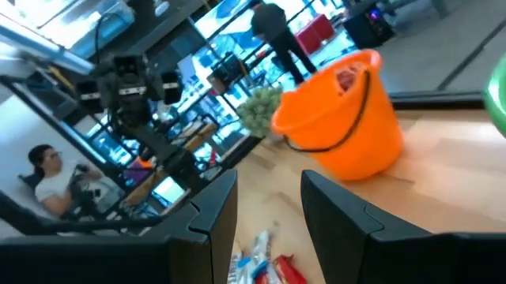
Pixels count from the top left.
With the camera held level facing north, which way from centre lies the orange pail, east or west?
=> east
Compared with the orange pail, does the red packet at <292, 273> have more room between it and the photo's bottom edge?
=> no
